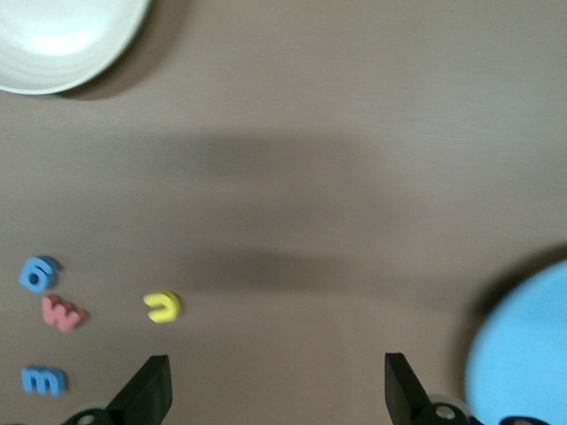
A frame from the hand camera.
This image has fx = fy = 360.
what's the side-to-side gap from the fingers to the blue plate at x=539, y=346
Reply in plain English.
The side offset from the fingertips to the blue plate at x=539, y=346 works out to 19 cm to the right.
